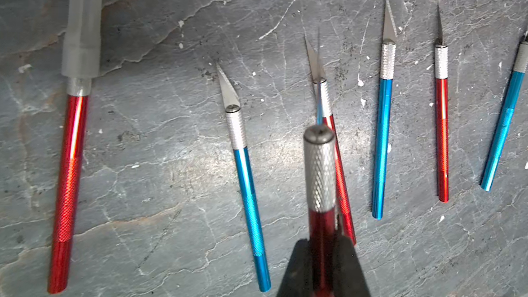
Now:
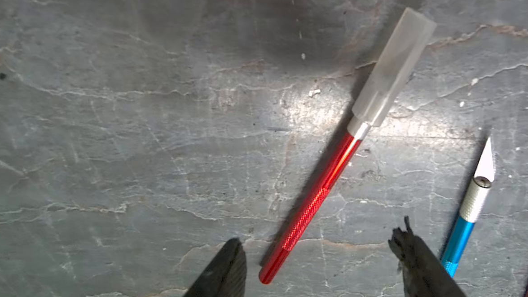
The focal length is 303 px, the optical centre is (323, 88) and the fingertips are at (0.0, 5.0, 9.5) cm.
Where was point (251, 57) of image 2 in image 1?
out of view
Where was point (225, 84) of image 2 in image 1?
out of view
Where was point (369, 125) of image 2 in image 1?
[79, 79]
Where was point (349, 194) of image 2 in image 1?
[116, 162]
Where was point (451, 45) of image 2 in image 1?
out of view
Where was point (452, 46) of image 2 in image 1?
out of view
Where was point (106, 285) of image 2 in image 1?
out of view
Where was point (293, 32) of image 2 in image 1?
out of view
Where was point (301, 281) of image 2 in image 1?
[111, 279]
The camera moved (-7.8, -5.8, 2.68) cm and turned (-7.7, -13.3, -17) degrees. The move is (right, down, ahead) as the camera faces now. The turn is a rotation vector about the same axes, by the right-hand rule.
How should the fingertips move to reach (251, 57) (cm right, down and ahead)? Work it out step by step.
In image 1: out of view, so can't triangulate
Depth by eye ≈ 11.0 cm
Right of the camera = (x - centre x) × depth / focal length = (251 - 323) × 11.0 / 303 = -2.6 cm
Down from the camera = (y - centre y) × depth / focal length = (57 - 88) × 11.0 / 303 = -1.1 cm
From the fingertips = (right, down, depth) - fingertips = (-2.6, -1.1, 11.0) - (0.0, 5.0, 9.5) = (-2.6, -6.1, 1.5) cm
Would the fingertips close on that exact spot? no
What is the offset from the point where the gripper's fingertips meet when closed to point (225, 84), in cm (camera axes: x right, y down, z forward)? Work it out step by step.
In image 1: out of view, so can't triangulate
Depth by eye ≈ 11.4 cm
Right of the camera = (x - centre x) × depth / focal length = (225 - 323) × 11.4 / 303 = -3.7 cm
Down from the camera = (y - centre y) × depth / focal length = (84 - 88) × 11.4 / 303 = -0.2 cm
From the fingertips = (right, down, depth) - fingertips = (-3.7, -0.2, 11.4) - (0.0, 5.0, 9.5) = (-3.7, -5.2, 1.9) cm
Would the fingertips close on that exact spot? no
